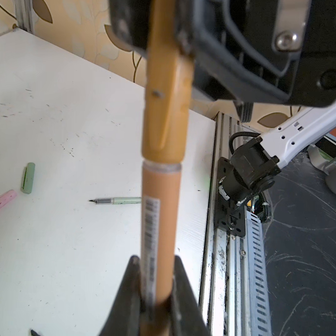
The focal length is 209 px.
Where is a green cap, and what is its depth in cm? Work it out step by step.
Pixel: (28, 178)
Endpoints: (25, 193), (30, 162)
Span in the image = √((30 − 25)² + (193 − 162)²) = 31 px
Physical span ≈ 5.6 cm
Distance from the camera = focal length × physical span ÷ span in the image = 209 × 5.6 ÷ 31 = 37.8 cm
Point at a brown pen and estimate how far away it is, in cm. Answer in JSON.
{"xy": [158, 211], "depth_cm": 5.8}
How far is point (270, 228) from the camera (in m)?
0.482
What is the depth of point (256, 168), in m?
0.394
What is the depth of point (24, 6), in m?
0.672
